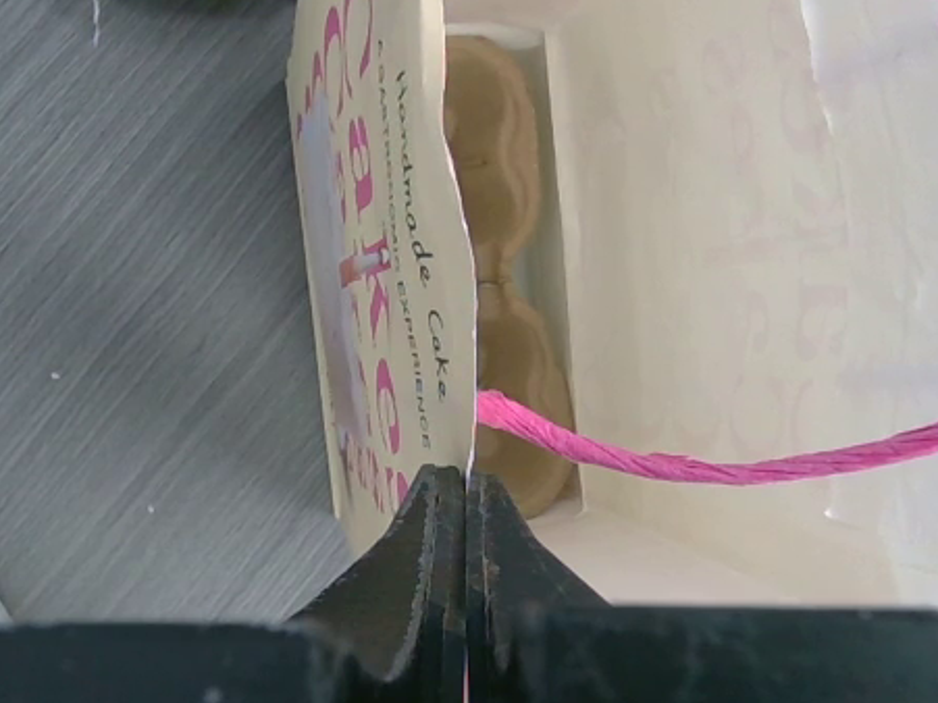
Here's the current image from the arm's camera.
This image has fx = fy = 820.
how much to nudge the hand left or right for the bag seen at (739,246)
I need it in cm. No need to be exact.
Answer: Right by 9 cm.
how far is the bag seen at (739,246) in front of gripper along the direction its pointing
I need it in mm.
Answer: 126 mm.
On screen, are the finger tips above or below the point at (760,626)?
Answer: Above.
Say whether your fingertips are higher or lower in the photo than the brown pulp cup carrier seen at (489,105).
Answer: Lower.
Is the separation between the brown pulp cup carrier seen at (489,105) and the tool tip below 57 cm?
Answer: Yep.
